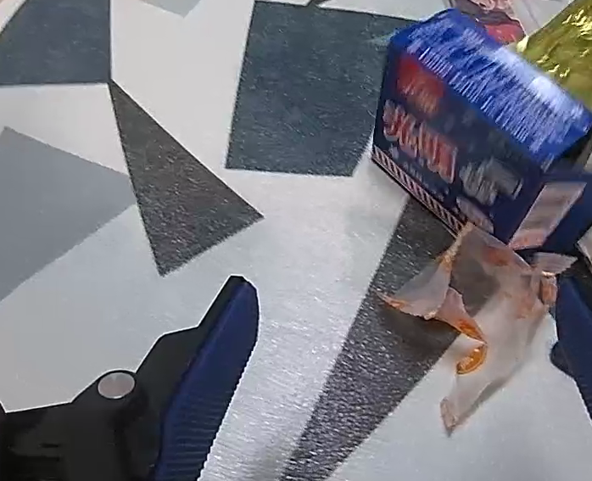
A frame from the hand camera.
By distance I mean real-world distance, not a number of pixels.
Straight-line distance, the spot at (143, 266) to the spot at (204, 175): 0.056 m.
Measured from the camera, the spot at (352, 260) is 0.230 m away.
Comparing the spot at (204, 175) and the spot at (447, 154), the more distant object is the spot at (204, 175).
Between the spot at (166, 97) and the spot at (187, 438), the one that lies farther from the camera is the spot at (166, 97).
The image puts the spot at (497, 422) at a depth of 0.191 m.
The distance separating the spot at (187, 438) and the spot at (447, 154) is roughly 0.162 m.
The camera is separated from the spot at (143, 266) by 0.227 m.
